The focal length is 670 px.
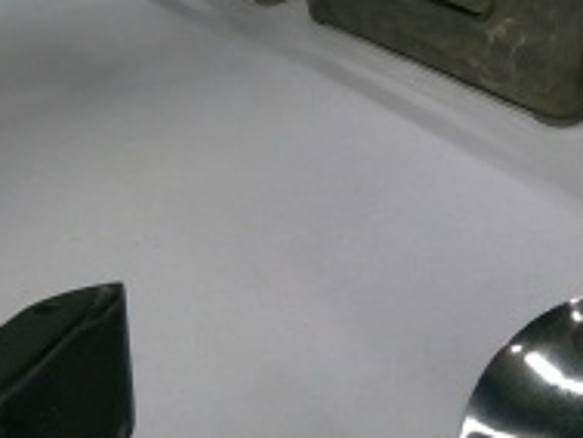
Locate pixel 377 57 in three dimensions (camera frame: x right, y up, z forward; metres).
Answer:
(0.037, 0.069, 0.287)

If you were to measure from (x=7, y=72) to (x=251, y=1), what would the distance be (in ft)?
0.397

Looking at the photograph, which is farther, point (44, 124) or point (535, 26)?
point (44, 124)

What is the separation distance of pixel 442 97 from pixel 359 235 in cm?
8.0

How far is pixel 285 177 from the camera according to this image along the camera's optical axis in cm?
23.7

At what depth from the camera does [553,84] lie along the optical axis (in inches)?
8.72

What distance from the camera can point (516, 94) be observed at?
0.236m

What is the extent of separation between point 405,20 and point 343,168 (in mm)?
72

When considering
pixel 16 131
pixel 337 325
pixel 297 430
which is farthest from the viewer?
pixel 16 131

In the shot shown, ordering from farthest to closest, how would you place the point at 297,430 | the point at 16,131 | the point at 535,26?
1. the point at 16,131
2. the point at 535,26
3. the point at 297,430

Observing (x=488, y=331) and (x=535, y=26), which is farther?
(x=535, y=26)

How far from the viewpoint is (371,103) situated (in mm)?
262

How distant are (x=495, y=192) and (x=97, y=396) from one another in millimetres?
161

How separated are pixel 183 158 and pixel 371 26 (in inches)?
3.85

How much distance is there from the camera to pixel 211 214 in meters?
0.231

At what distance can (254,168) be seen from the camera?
24.4cm

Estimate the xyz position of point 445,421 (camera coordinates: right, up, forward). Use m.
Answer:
(0.037, -0.049, 0.156)

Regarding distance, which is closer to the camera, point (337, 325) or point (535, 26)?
point (337, 325)

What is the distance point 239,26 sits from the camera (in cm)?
33.1

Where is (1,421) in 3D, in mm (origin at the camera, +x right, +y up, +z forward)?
(-26, -18, 63)

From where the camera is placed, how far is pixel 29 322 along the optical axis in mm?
78

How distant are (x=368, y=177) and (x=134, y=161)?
0.091m

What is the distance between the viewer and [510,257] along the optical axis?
19.0cm
